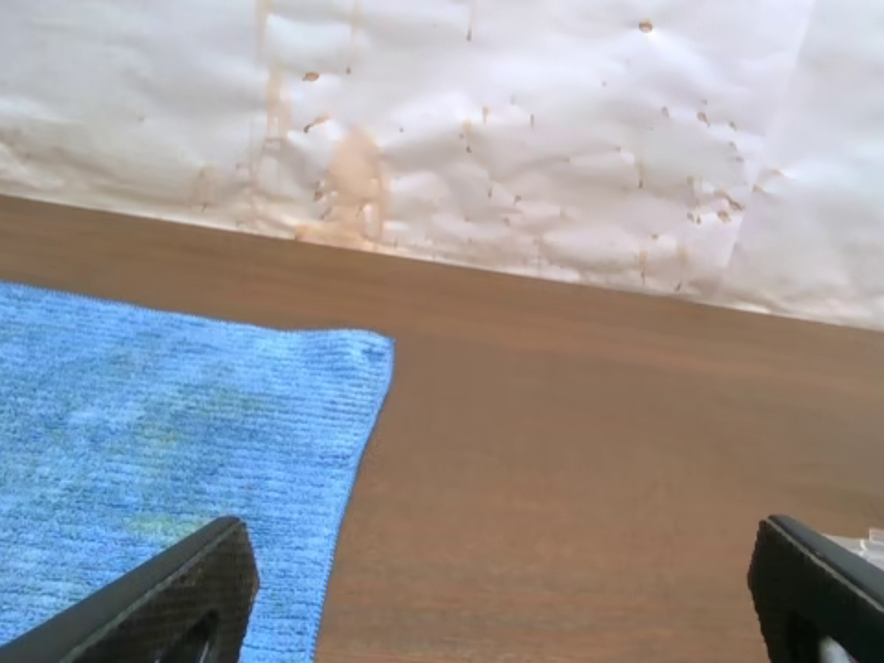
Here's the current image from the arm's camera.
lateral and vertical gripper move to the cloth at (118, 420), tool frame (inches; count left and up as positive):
[+9.0, -4.9]
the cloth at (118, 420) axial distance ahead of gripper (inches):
7.9
